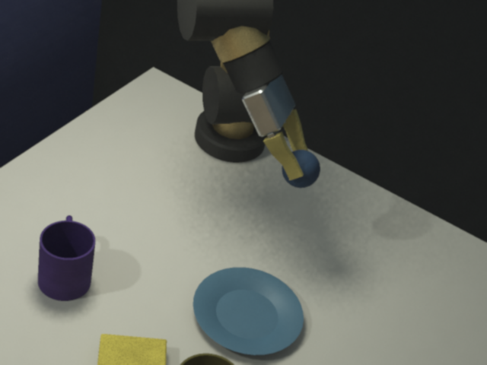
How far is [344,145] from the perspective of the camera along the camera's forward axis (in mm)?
2821

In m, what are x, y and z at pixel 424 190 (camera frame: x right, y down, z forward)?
(0.578, 0.026, 2.722)

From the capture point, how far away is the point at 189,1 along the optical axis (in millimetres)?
1153

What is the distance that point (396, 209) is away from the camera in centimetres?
150.9

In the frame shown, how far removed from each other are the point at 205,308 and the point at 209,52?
1.966 m

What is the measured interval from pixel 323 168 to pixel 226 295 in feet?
1.258

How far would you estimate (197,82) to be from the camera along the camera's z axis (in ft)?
9.621

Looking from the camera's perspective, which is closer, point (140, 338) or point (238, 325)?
point (140, 338)

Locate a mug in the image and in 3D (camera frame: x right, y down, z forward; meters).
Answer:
[64,271], at (-0.247, 0.123, 1.174)

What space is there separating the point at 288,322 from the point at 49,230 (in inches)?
14.61

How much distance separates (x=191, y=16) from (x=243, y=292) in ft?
1.379

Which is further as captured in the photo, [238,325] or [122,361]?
[238,325]

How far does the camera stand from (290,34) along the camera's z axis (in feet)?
10.807

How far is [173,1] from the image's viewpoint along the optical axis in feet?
10.876

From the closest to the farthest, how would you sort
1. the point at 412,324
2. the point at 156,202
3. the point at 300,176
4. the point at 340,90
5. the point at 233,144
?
the point at 300,176, the point at 412,324, the point at 156,202, the point at 233,144, the point at 340,90

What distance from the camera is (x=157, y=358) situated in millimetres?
1140

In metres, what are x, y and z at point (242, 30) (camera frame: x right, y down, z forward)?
(-0.002, -0.208, 1.160)

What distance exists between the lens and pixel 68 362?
1139mm
